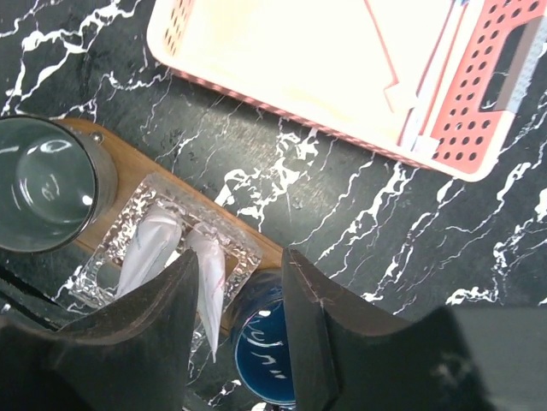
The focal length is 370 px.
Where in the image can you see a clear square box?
(106, 257)

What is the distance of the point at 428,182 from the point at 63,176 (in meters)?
0.359

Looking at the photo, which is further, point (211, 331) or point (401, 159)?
point (401, 159)

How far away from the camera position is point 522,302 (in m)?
0.456

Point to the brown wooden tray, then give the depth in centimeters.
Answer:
(130, 171), 31.6 centimeters

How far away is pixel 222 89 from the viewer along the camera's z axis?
312mm

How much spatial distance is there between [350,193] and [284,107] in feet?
0.473

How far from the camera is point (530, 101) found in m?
0.420

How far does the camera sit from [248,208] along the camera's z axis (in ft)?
1.216

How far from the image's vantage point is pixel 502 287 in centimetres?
44.7

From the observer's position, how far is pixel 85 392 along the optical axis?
0.047m

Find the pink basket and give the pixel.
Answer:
(479, 111)

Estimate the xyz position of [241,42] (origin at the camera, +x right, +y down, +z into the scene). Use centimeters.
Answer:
(-3.0, -15.2, 34.4)

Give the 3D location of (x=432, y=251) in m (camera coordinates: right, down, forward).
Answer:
(0.175, 0.051, 0.421)

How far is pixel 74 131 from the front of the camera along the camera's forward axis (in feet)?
0.763

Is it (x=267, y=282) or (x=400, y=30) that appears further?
(x=400, y=30)

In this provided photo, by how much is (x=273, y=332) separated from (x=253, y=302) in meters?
0.093

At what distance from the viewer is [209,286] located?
19.7cm

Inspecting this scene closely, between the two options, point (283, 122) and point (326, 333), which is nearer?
point (326, 333)

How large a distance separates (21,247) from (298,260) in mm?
203
